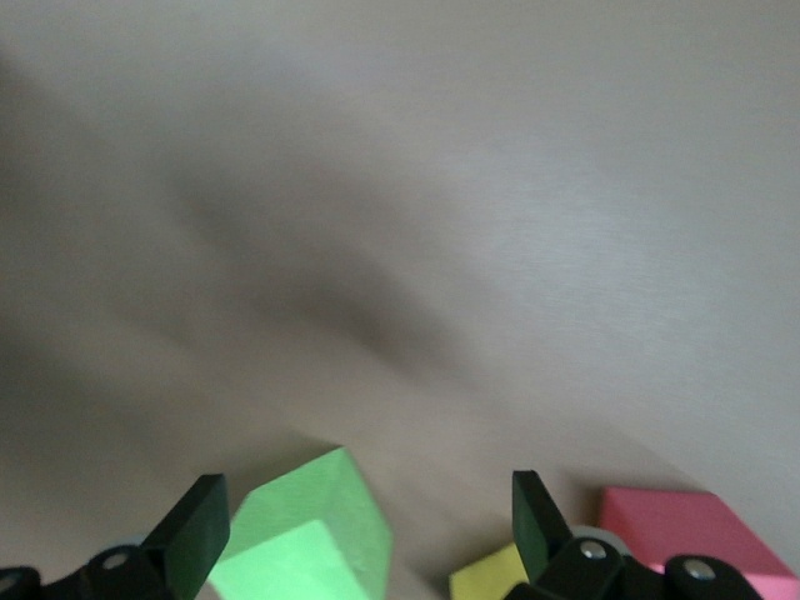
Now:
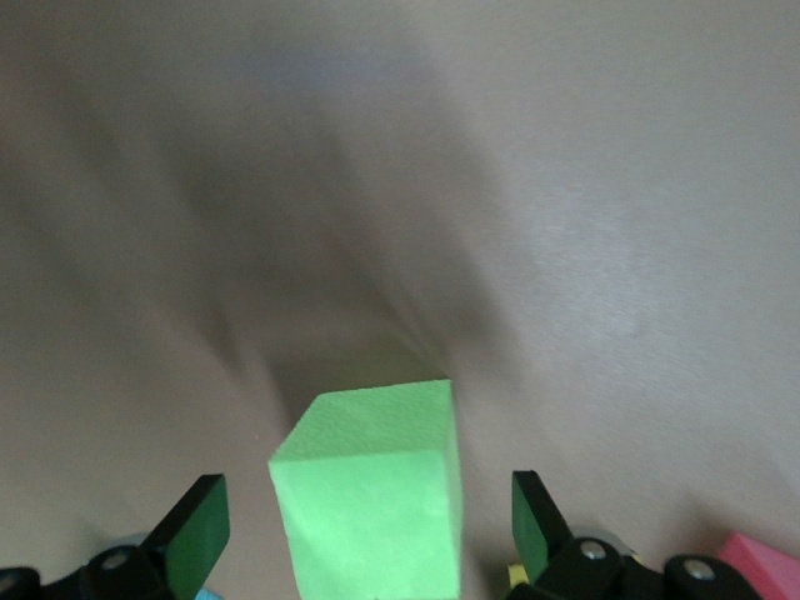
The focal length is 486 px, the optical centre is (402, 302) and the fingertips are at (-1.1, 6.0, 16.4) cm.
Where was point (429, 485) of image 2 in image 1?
[322, 546]
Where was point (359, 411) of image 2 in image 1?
[274, 500]
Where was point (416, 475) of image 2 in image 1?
[310, 542]
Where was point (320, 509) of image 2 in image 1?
[253, 590]
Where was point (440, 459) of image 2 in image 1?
[322, 524]
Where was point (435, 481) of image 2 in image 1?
[325, 542]
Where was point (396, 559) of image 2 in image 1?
out of view
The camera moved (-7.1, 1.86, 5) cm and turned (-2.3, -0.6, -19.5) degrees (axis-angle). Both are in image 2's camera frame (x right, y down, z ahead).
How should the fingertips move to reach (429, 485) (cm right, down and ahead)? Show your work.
Same point in image 1: (322, 546)
Lens distortion: small
Corrected for the turn = (322, 546) rotated by (2.3, 0.6, 19.5) degrees = (256, 483)
Parallax in x = 256 - 429 = -173 px
Pixels from centre = 256 - 402 = -146 px
Depth = (focal length · move right - pixels from centre · move ahead) / parallax = (486 · (-7.1) - (-146) · 5) / (-173) = (-3450.6 - (-730)) / (-173) = -2720.6 / (-173) = 15.7 cm
Right of the camera = (x - centre x) · depth / focal length = (429 - 402) · 15.7 / 486 = 0.9 cm
Down from the camera = (y - centre y) · depth / focal length = (485 - 302) · 15.7 / 486 = 5.9 cm
From the fingertips = (right, down, depth) - fingertips = (0.9, 5.9, 15.7) - (-1.1, 6.0, 16.4) = (2.0, -0.1, -0.7) cm
If I closed now, would that point be between the fingertips? yes
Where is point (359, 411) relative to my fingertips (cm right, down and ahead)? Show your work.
Same point in image 1: (274, 500)
Lens distortion: small
Corrected for the turn = (274, 500) rotated by (2.3, 0.6, 19.5) degrees = (227, 425)
Parallax in x = 227 - 359 = -132 px
Pixels from centre = 227 - 402 = -175 px
Depth = (focal length · move right - pixels from centre · move ahead) / parallax = (486 · (-7.1) - (-175) · 5) / (-132) = (-3450.6 - (-875)) / (-132) = -2575.6 / (-132) = 19.5 cm
Right of the camera = (x - centre x) · depth / focal length = (359 - 402) · 19.5 / 486 = -1.7 cm
Down from the camera = (y - centre y) · depth / focal length = (411 - 302) · 19.5 / 486 = 4.4 cm
From the fingertips = (right, down, depth) - fingertips = (-1.7, 4.4, 19.5) - (-1.1, 6.0, 16.4) = (-0.6, -1.6, 3.1) cm
If I closed now, would that point be between the fingertips? no
